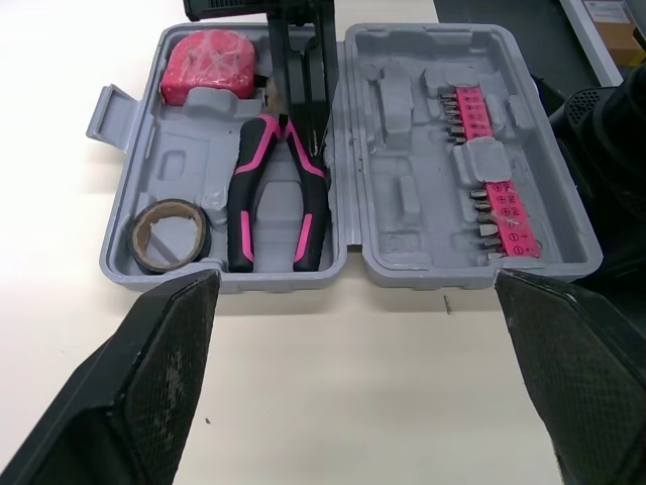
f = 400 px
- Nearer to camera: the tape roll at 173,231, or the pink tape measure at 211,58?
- the tape roll
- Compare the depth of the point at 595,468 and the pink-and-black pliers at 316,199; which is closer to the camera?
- the point at 595,468
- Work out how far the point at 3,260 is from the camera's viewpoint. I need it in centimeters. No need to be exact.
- approx. 21 centimetres
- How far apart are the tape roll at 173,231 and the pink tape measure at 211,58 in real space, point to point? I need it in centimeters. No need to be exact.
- approx. 13 centimetres
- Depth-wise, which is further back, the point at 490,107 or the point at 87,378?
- the point at 490,107
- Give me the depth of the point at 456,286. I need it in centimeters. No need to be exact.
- approx. 21 centimetres
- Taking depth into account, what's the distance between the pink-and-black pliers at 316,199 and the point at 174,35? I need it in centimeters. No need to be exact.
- approx. 17 centimetres
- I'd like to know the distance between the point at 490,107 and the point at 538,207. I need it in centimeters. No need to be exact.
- approx. 7 centimetres
